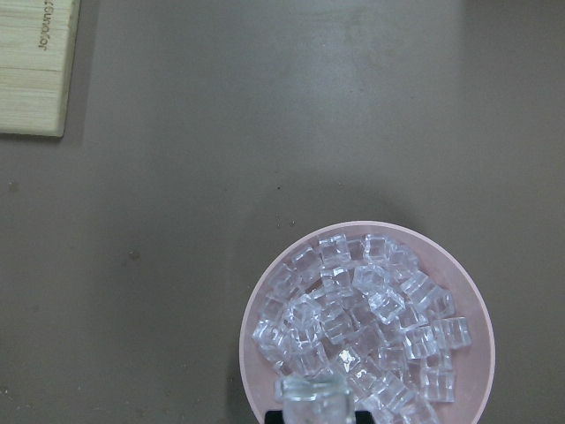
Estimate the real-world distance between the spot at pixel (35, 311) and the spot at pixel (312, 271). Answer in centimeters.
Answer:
28.1 centimeters
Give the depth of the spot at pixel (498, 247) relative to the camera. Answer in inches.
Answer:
16.6 inches
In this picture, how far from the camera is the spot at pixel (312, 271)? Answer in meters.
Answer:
0.351 meters
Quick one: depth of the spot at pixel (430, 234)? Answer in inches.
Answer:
16.6 inches
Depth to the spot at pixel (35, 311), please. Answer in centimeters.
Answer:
40.6 centimeters
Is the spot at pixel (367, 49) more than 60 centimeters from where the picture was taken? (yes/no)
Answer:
no
